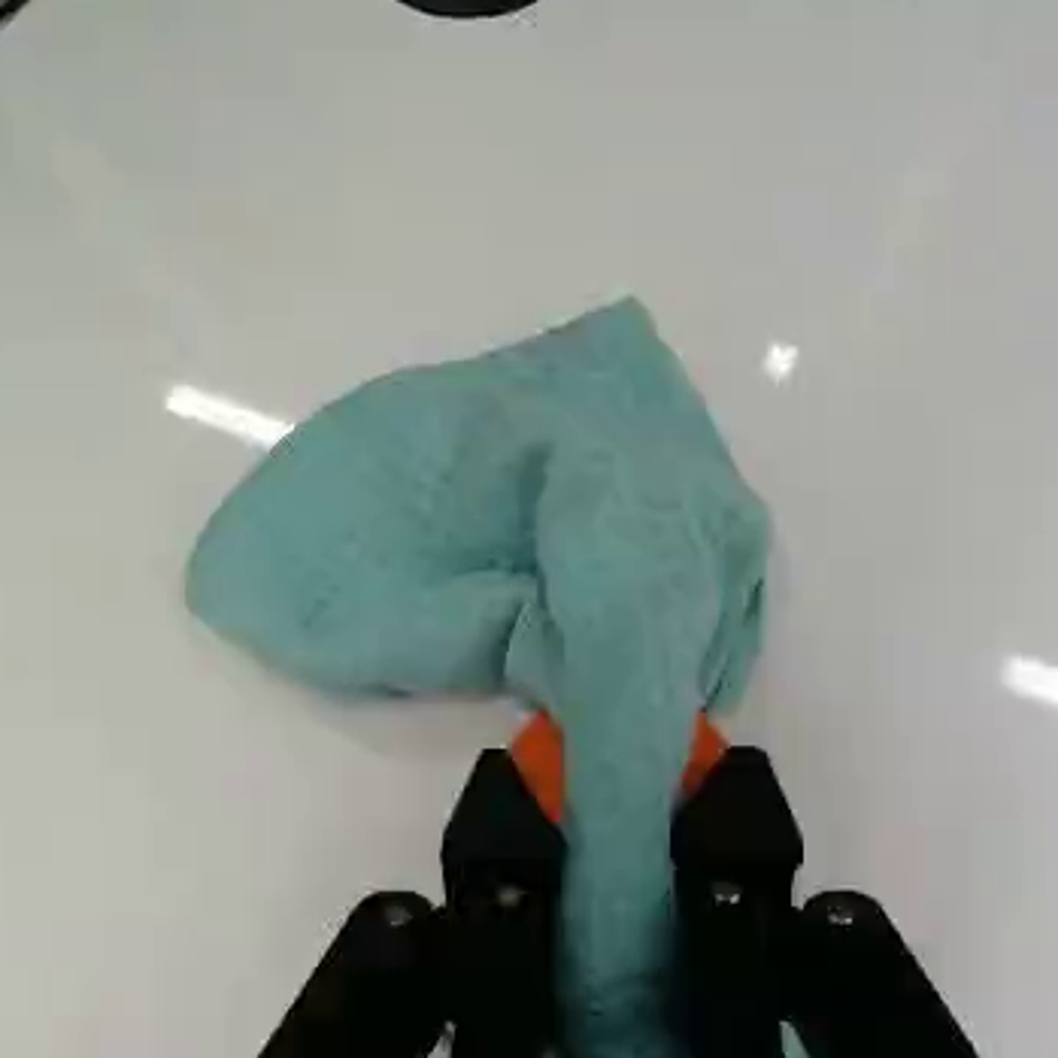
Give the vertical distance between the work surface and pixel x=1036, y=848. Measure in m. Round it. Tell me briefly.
Its height is 0.00m.
